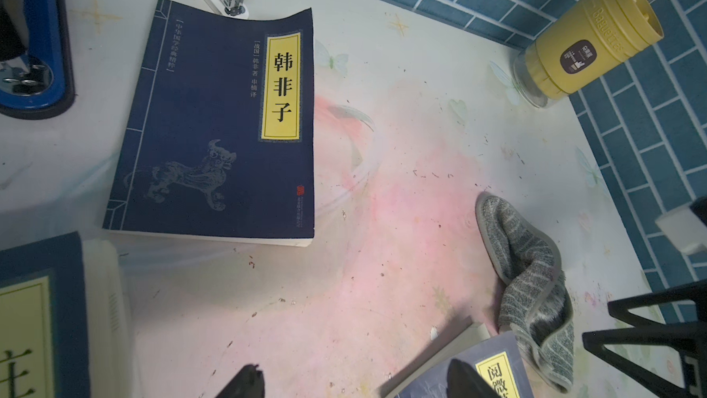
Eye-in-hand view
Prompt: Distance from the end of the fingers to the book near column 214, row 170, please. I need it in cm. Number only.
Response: 16.3

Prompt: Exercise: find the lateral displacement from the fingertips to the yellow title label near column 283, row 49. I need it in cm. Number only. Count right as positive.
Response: -6.1

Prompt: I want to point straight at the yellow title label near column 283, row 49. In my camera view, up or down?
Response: up

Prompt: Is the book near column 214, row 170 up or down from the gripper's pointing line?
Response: up

